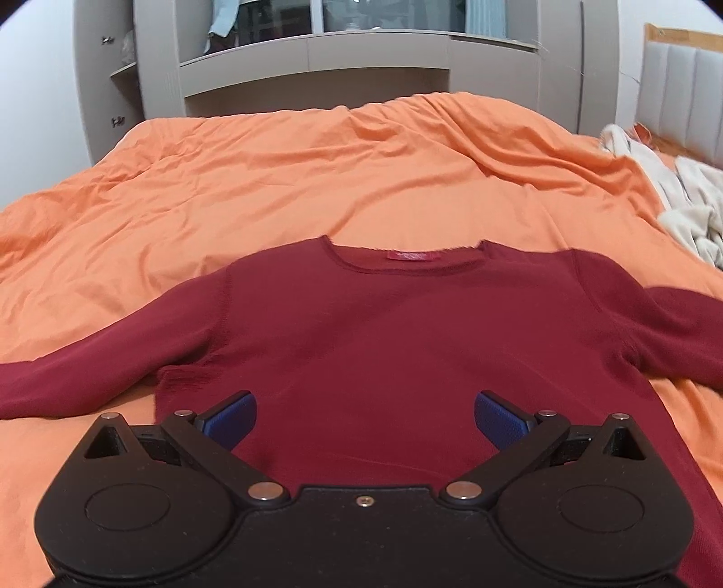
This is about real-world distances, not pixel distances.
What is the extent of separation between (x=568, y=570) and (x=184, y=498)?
0.069 meters

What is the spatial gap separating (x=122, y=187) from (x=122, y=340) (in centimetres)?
73.3

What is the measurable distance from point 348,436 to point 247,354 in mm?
108

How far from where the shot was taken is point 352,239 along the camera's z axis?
41.5 cm

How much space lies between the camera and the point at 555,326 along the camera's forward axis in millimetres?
256

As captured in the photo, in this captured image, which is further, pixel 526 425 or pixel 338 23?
pixel 338 23

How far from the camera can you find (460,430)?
19.5 cm

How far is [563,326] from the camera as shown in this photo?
0.840ft

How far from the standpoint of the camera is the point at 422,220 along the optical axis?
1.464 feet

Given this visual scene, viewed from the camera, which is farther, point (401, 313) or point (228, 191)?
point (228, 191)

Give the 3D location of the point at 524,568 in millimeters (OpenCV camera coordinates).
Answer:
(24, 40, 37)

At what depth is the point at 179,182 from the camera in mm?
708

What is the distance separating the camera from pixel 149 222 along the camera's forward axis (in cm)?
52.9

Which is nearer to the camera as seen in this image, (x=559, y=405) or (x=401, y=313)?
(x=559, y=405)

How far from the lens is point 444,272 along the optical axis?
1.012ft

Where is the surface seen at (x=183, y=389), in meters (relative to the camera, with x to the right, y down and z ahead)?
(-0.142, 0.059, 0.230)

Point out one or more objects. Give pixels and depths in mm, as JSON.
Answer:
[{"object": "orange bedspread", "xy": [316, 181], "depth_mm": 571}]

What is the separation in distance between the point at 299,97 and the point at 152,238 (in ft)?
4.792
